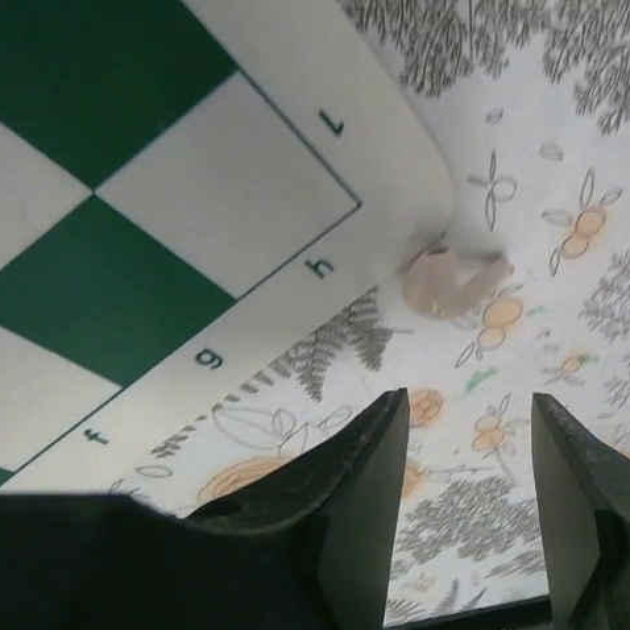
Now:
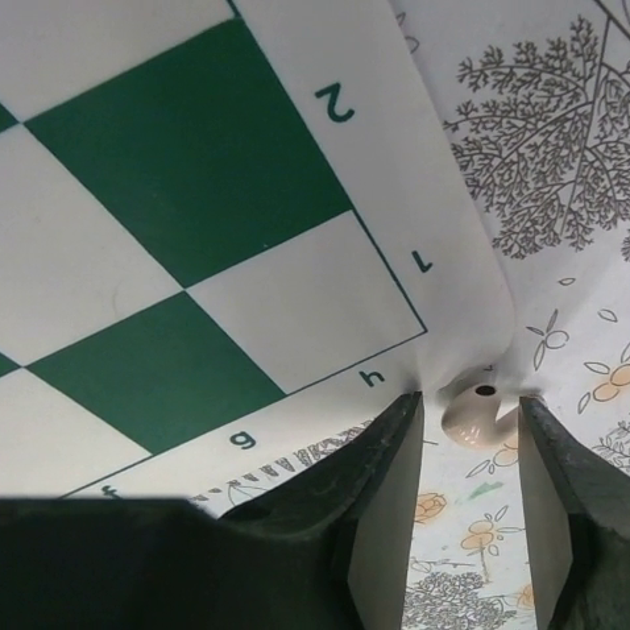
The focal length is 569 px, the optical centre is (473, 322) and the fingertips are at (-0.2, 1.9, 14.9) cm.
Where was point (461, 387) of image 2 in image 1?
[414, 260]
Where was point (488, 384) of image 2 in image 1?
[441, 248]
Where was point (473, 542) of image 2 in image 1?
[485, 442]
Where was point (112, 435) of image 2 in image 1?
[75, 371]
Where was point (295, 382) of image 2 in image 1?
[242, 284]
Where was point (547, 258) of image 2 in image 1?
[465, 93]
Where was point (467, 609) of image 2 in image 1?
[500, 519]
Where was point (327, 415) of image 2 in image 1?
[288, 318]
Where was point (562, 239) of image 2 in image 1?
[474, 66]
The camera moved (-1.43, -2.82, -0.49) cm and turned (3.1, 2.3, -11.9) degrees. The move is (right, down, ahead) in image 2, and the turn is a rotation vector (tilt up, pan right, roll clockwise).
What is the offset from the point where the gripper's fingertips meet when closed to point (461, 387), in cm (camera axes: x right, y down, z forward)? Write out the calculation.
Match in image 1: (414, 260)
Lens distortion: small
With the camera's turn undone = (414, 260) rotated by (-3.1, -2.3, 11.9) degrees = (402, 277)
Shift in y = 277 - 387 = -110 px
Pixels from centre = 277 - 322 = -45 px
Depth = (focal length × move down - pixels from centre × move ahead) / shift = (569 × (-2.82) - (-45) × (-0.49)) / (-110) = (-1604.58 - 22.05) / (-110) = -1626.63 / (-110) = 14.8 cm
Right of the camera = (x - centre x) × depth / focal length = (461 - 473) × 14.8 / 569 = -0.3 cm
Down from the camera = (y - centre y) × depth / focal length = (387 - 322) × 14.8 / 569 = 1.7 cm
Offset = (right, down, depth) - fingertips = (-0.3, 1.7, 14.8) - (-0.2, 1.9, 14.9) = (-0.1, -0.2, -0.1) cm
Is that point where the fingertips would close? yes
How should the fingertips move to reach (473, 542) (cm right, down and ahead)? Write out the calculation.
Match in image 1: (485, 442)
Lens distortion: small
With the camera's turn undone = (485, 442) rotated by (-3.1, -2.3, 11.9) degrees = (434, 472)
Shift in y = 472 - 542 = -70 px
Pixels from centre = 472 - 322 = 150 px
Depth = (focal length × move down - pixels from centre × move ahead) / shift = (569 × (-2.82) - 150 × (-0.49)) / (-70) = (-1604.58 - (-73.5)) / (-70) = -1531.08 / (-70) = 21.9 cm
Right of the camera = (x - centre x) × depth / focal length = (473 - 473) × 21.9 / 569 = 0.0 cm
Down from the camera = (y - centre y) × depth / focal length = (542 - 322) × 21.9 / 569 = 8.5 cm
Offset = (right, down, depth) - fingertips = (0.0, 8.5, 21.9) - (-0.2, 1.9, 14.9) = (0.2, 6.6, 7.0) cm
Is that point where the fingertips would close? no
